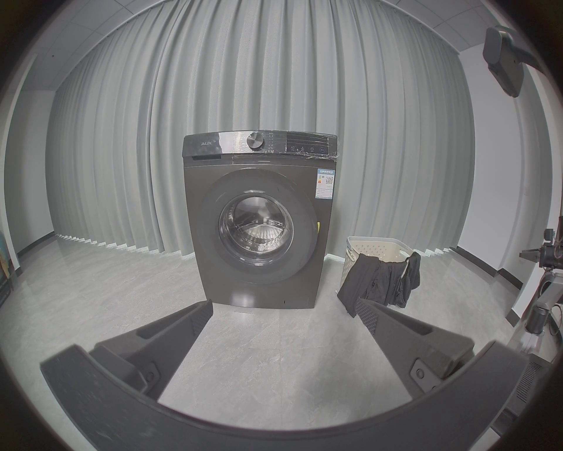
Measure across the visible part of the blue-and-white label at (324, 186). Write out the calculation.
True span ≈ 11.0 cm
Opposite edges: (323, 198), (326, 169)
Apparent span = √((326 − 323)² + (198 − 169)²) = 29 px
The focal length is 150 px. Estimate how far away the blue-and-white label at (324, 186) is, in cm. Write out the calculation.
Depth = focal length × true span / apparent span = 150 × 11.0 / 29 = 56.9 cm
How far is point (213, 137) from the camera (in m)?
0.49
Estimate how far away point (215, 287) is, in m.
0.71
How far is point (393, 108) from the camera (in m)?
0.89
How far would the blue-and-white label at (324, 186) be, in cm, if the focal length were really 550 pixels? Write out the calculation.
Depth = focal length × true span / apparent span = 550 × 11.0 / 29 = 208.6 cm
